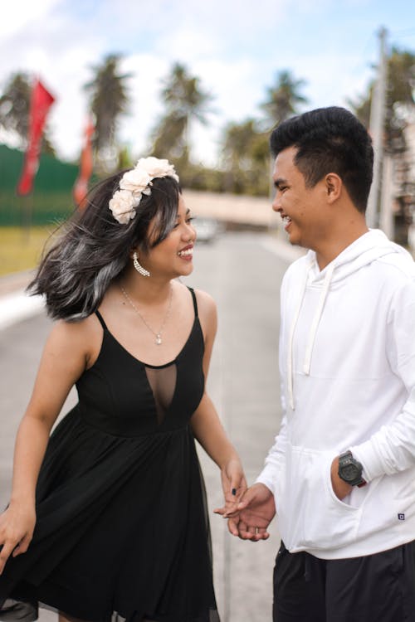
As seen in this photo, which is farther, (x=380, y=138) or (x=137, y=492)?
(x=380, y=138)

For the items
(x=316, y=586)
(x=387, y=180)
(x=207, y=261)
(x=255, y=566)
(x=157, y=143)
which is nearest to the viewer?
(x=316, y=586)

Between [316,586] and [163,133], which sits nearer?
[316,586]

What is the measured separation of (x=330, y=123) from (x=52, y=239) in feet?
4.07

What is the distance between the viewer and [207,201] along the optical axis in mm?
70438

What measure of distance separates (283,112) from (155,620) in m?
74.0

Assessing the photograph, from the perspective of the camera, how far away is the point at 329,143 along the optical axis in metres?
1.79

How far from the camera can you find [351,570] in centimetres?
174

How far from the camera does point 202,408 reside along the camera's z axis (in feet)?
8.01

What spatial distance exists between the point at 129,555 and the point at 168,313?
2.47 ft

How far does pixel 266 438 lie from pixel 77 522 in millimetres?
3507

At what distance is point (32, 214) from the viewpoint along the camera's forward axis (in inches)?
1211

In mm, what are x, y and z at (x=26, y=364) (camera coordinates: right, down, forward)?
(-1919, 566, 7652)

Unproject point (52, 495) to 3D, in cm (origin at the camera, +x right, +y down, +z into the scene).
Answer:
(-46, 55, 214)

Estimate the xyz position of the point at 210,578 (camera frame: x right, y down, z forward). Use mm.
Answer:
(9, 849, 2295)

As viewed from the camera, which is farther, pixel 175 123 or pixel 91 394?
pixel 175 123

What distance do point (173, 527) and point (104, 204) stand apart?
1019 millimetres

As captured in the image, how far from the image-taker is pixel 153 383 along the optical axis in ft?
7.11

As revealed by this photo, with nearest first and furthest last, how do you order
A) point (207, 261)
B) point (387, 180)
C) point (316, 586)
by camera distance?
point (316, 586) → point (387, 180) → point (207, 261)

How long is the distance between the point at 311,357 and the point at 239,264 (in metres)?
22.3

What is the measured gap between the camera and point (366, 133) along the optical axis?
71.0 inches

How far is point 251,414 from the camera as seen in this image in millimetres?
6188

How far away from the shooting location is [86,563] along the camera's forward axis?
215 cm
